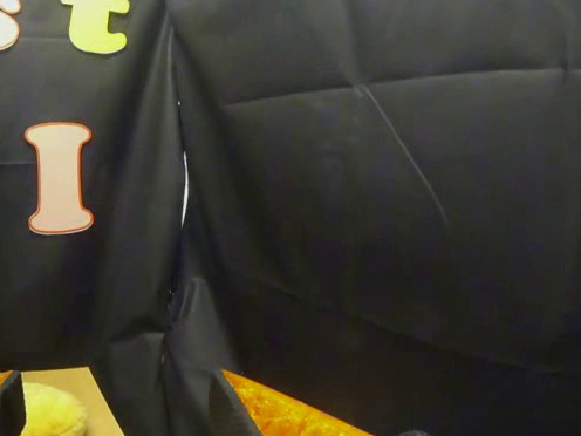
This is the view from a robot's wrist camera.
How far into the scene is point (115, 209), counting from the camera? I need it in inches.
Roughly 22.2 inches.

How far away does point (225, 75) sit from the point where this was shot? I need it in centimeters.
I'd say 49.5 centimeters.

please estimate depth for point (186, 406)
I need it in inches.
About 21.3 inches.

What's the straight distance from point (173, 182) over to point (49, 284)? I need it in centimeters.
28.1 centimeters or so.

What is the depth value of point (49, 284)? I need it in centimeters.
Close to 49.6 centimeters.

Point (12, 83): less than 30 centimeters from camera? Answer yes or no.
No

